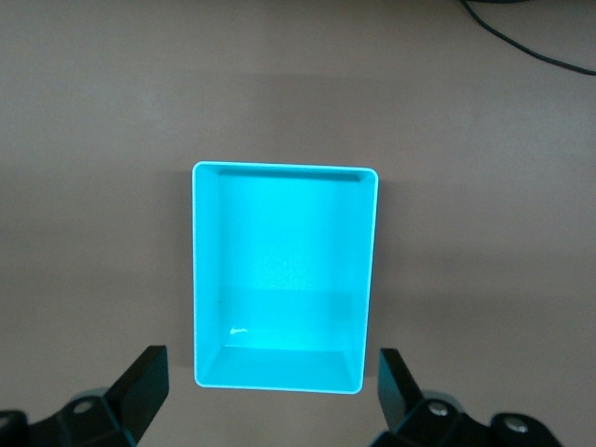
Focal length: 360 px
Input: Tell me the distance from the camera to point (537,286).
Output: 56.3 centimetres.
Input: How far back from the lens is point (275,324)?
Output: 58.3 centimetres.
Input: How far back from the lens is point (289,47)?
Output: 52.2 centimetres.
Input: Depth of point (516,149) from the viewer?
Output: 53.4 centimetres.
Input: What is the true 3D distance from point (34,414) to point (275,324)?
Output: 45.4 centimetres.
Input: How far away from the viewer does point (277,350) sit?
Output: 58.3 centimetres.
Input: Estimate the distance between the camera and point (409,344).
Output: 58.2 centimetres.
Input: How far is point (516,149) away from point (409,344)?
Output: 34.3 centimetres.
